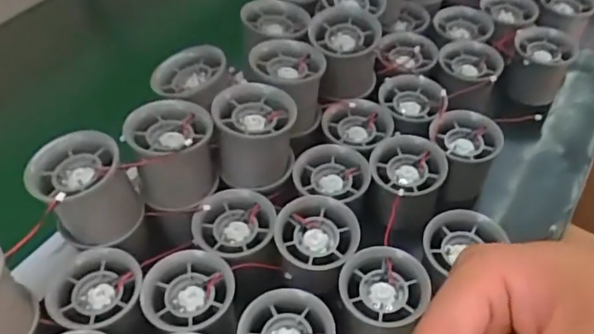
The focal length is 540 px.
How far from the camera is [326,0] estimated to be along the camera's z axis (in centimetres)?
47.6

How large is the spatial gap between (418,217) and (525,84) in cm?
18.0

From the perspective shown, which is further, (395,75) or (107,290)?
(395,75)

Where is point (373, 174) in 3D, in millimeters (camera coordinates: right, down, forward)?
(56, 6, 399)

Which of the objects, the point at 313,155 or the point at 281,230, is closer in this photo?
the point at 281,230

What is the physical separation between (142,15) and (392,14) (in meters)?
0.863

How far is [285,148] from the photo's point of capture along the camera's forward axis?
0.420 metres

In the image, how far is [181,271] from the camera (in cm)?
35.3

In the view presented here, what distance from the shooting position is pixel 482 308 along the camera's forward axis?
0.198 m

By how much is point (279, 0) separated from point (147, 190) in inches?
7.90

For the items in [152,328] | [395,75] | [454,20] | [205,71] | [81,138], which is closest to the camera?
[152,328]

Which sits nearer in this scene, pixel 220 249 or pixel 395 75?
pixel 220 249

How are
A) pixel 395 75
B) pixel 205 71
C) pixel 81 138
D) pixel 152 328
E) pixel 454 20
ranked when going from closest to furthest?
pixel 152 328 < pixel 81 138 < pixel 205 71 < pixel 395 75 < pixel 454 20

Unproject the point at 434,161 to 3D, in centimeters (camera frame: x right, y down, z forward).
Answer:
(10.5, -0.4, 41.3)

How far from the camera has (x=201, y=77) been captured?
15.95 inches

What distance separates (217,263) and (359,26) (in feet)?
0.733

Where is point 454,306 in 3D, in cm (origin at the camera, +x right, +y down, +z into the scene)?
(5.9, 5.2, 19.8)

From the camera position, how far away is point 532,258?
215 millimetres

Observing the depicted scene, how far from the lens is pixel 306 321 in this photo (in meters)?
0.330

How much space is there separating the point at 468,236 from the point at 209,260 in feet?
0.576

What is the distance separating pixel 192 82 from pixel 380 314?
0.698 feet

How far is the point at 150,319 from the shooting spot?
12.83 inches

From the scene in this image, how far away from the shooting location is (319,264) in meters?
0.355
